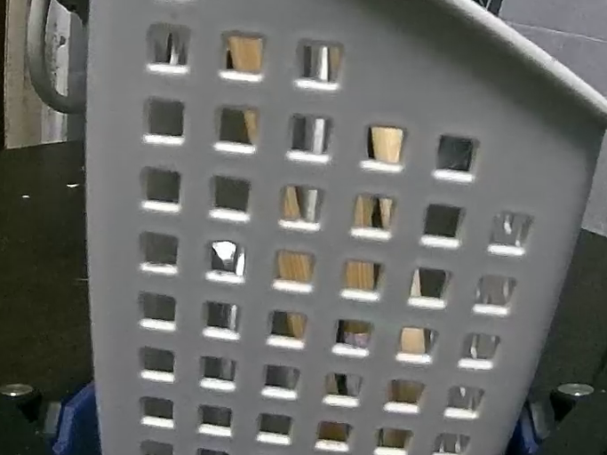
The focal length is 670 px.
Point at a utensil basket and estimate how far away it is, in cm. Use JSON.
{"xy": [315, 262], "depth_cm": 9.3}
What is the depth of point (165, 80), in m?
0.086
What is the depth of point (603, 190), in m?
0.467
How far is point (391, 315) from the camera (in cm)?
9.5
